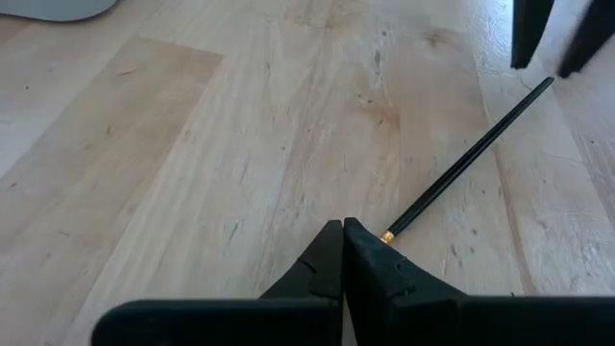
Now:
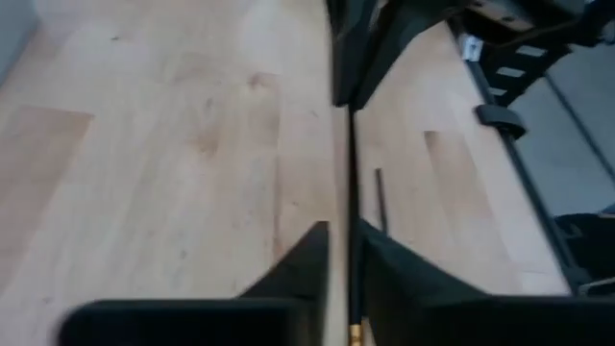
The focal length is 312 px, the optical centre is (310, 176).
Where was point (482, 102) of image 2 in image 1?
out of view
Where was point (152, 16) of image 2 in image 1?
out of view
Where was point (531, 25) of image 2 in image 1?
moved
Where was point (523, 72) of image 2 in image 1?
out of view
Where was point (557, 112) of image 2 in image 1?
out of view
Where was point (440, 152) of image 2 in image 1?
out of view
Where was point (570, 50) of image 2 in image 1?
out of view
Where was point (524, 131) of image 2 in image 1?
out of view
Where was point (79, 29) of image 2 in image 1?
out of view
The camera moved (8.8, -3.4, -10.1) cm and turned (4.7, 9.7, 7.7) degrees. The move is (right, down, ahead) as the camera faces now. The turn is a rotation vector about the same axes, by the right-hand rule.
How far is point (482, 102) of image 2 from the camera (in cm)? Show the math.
Match in image 1: out of view, so can't triangulate
Depth ≈ 35.1 cm
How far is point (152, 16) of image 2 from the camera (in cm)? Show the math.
Match in image 1: out of view, so can't triangulate
Depth ≈ 30.5 cm
